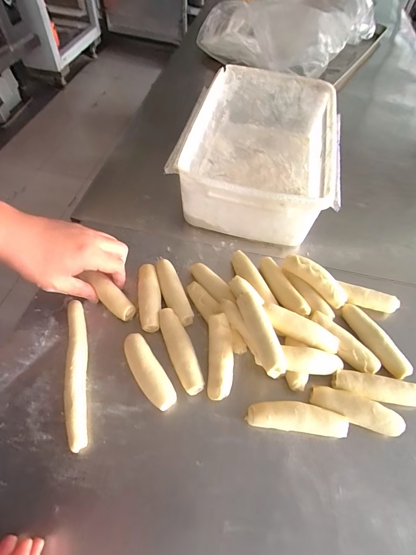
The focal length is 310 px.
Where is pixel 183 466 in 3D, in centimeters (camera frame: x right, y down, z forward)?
(-2.6, 20.1, 32.8)

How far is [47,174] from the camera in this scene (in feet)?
5.67

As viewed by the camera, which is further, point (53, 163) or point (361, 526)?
point (53, 163)

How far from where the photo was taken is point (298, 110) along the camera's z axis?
26.30 inches

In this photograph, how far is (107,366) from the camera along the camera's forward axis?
0.39 metres

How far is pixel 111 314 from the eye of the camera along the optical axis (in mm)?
427

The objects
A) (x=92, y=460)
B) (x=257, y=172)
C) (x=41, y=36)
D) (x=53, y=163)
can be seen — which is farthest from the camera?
(x=41, y=36)

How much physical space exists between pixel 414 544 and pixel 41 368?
443mm

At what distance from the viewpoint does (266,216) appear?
1.463ft

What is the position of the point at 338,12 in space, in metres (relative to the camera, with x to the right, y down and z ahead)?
(0.358, -0.725, 0.842)

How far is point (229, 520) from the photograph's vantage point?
0.996ft

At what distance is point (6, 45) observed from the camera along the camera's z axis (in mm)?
1902

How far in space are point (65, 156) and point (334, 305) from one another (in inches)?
80.26

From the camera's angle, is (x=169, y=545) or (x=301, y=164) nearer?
(x=169, y=545)

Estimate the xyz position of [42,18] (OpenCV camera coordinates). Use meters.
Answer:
(-1.080, -1.687, 2.010)

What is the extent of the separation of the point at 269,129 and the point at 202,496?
69.5cm

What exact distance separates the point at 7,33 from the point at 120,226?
87.61 inches

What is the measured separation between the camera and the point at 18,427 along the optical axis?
0.34 m

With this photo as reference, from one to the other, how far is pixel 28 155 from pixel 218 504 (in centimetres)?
213.7

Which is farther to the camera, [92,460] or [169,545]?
[92,460]

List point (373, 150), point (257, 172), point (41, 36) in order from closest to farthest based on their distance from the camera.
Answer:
point (257, 172), point (373, 150), point (41, 36)

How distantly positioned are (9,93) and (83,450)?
2405 mm

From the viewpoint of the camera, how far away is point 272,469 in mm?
331
